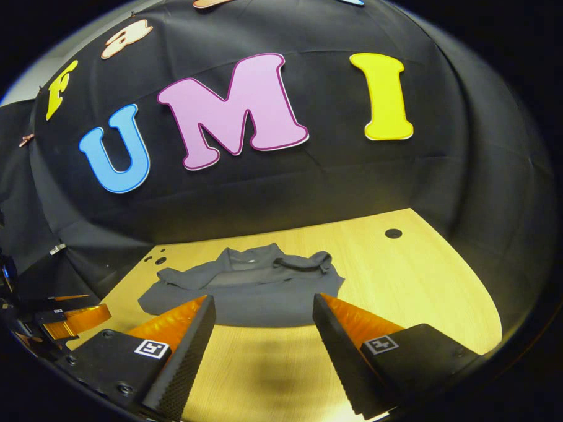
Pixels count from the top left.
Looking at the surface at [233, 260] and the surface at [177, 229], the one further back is the surface at [177, 229].
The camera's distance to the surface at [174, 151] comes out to 0.48 m.
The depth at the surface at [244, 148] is 0.49 m.
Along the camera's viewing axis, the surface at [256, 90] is 0.39 m out.
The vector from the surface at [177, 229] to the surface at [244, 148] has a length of 0.44 m.
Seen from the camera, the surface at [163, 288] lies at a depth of 0.48 m.
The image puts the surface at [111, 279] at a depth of 0.61 m.
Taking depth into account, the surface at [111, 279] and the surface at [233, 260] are 0.66 m apart.
